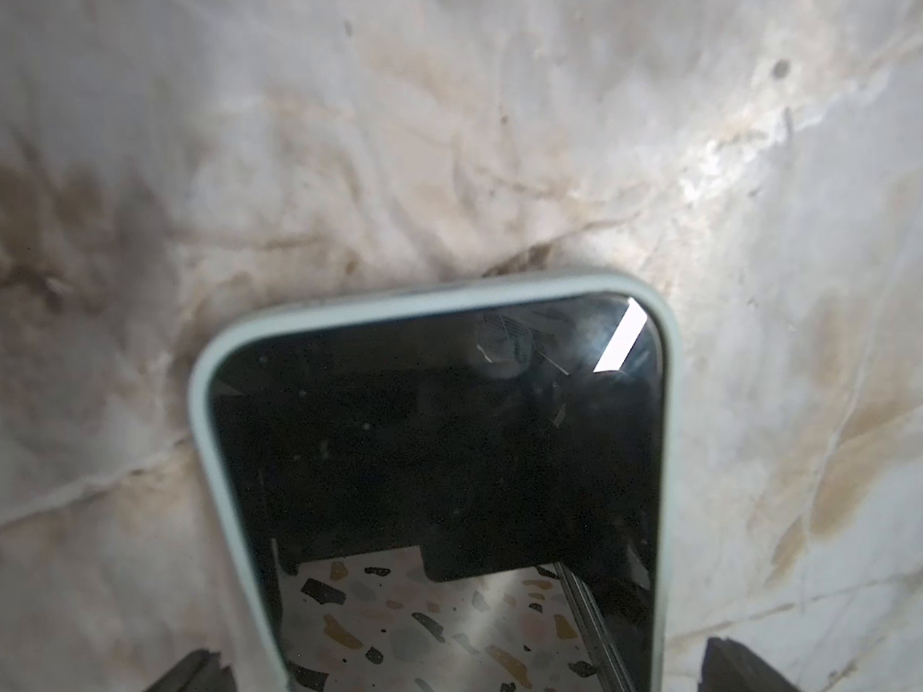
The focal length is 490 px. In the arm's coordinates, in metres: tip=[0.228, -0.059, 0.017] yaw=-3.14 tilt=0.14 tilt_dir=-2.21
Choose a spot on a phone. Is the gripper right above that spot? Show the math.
Phone: at (429, 437)
Going straight down, the gripper lands at: (464, 639)
Error right in the image ≈ -0.006 m
Error up in the image ≈ 0.046 m
Image right, in the arm's axes = (cos(yaw), sin(yaw)) = (cos(-3.14), sin(-3.14)) = (-1.000, -0.002)
Image up, in the arm's axes = (-sin(yaw), cos(yaw)) = (0.002, -1.000)
Move = error right × image right + error up × image up = -0.006 × (-1.000, -0.002) + 0.046 × (0.002, -1.000) = (0.006, -0.046) m
Goal = tip + move = (0.228, -0.059) + (0.006, -0.046) = (0.234, -0.105) m
Distance to move = √(0.006² + (-0.046)²) = 0.046 m
Lined up (within 0.02 m)? 0.046 ≥ 0.02, so no
